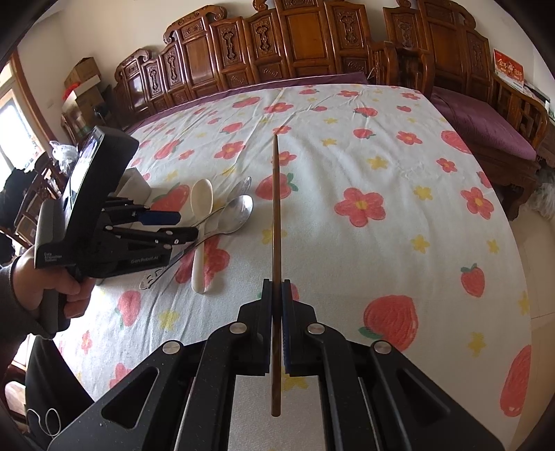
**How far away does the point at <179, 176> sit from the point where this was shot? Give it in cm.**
about 34.1 cm

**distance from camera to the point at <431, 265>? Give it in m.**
about 0.160 m

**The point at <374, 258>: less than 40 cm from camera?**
yes

